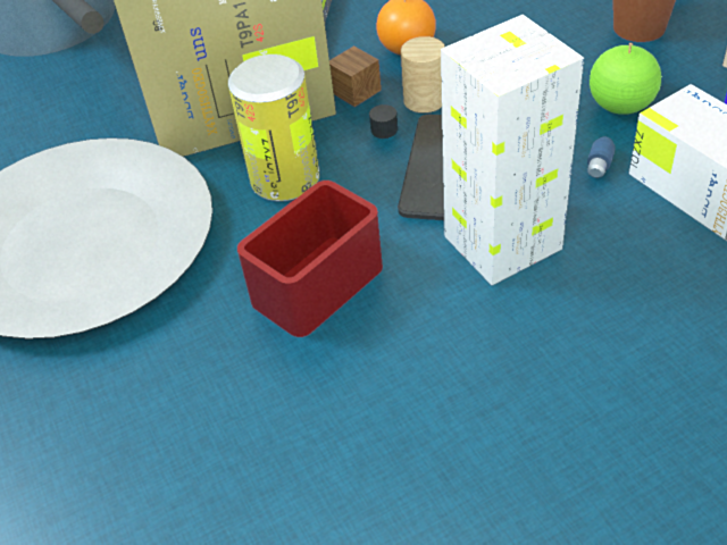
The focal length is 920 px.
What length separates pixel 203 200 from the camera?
0.839m

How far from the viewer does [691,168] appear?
77.5cm

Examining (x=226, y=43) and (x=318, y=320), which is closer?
(x=318, y=320)

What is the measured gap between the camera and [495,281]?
76.7 cm

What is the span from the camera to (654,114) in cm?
79.2

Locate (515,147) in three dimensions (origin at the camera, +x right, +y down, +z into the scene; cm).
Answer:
(11.0, -9.1, 67.0)

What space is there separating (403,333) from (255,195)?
0.221 metres

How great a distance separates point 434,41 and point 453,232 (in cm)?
22.5

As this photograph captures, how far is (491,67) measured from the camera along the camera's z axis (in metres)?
0.647

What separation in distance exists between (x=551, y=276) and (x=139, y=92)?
50.0cm

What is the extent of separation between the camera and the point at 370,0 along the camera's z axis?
108.2 centimetres

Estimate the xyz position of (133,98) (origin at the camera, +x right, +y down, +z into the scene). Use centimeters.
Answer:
(-24.8, -18.8, 99.0)

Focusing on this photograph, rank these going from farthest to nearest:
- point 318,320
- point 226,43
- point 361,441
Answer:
1. point 226,43
2. point 318,320
3. point 361,441

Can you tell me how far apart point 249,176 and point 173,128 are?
0.095 metres

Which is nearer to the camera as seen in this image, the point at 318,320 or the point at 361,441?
the point at 361,441

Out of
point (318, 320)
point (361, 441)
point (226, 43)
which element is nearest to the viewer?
point (361, 441)

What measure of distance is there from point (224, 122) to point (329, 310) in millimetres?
256

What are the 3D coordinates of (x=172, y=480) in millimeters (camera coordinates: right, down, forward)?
(-139, 151, 667)

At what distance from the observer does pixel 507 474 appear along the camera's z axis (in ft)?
2.130

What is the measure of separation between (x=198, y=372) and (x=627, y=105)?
1.544 feet

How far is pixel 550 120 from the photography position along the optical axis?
672mm

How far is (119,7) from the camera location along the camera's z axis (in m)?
0.786
